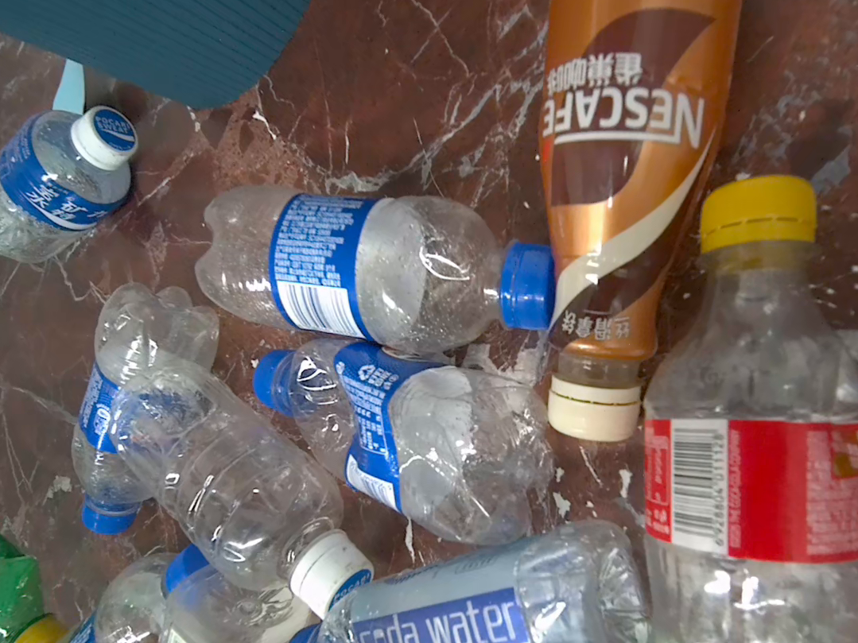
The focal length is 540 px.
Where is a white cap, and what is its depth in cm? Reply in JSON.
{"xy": [106, 141], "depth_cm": 33.9}
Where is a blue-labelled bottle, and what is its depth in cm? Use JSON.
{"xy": [498, 641], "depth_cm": 16.9}
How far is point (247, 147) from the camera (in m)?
0.326
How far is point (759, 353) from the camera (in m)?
0.136
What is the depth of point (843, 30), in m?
0.172
